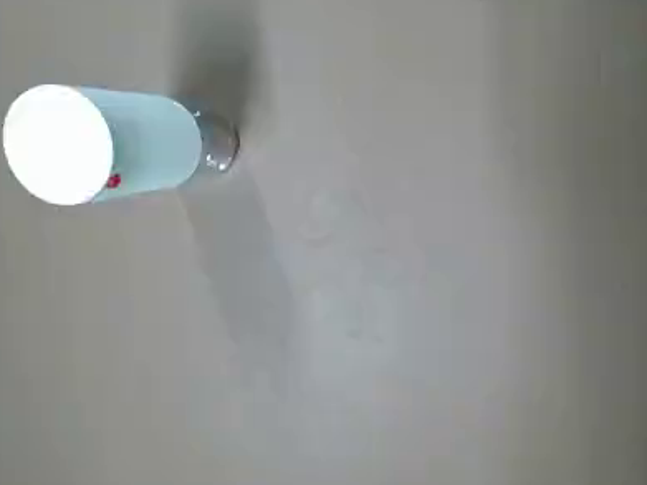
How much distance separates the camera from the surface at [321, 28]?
48.2 centimeters
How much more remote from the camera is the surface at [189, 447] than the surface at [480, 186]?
9.2 centimeters
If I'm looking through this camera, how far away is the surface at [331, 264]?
51.0 centimeters
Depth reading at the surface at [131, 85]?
52.2 centimeters
